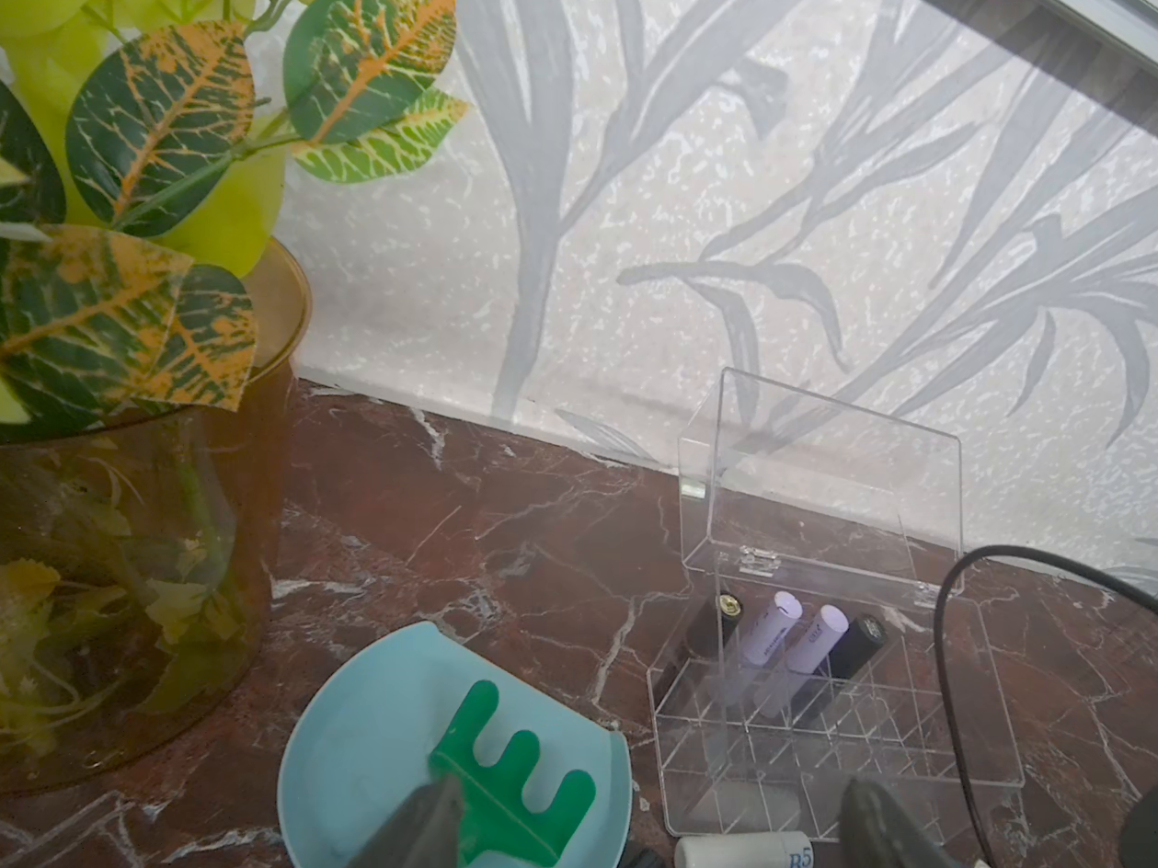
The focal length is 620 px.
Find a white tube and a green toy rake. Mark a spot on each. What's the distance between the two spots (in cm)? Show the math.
White tube: at (742, 858), depth ≈ 29.1 cm
Green toy rake: at (506, 806), depth ≈ 27.1 cm
Difference in the image plane ≈ 11.2 cm
Depth difference = 29.1 − 27.1 = 2.0 cm
Total distance = √(difference in the image plane² + depth difference²) = √(11.2² + 2.0²) = 11.4 cm
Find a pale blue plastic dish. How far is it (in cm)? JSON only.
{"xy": [358, 774], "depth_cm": 26.9}
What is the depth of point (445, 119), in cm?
18.3
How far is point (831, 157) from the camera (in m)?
0.43
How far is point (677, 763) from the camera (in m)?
0.33
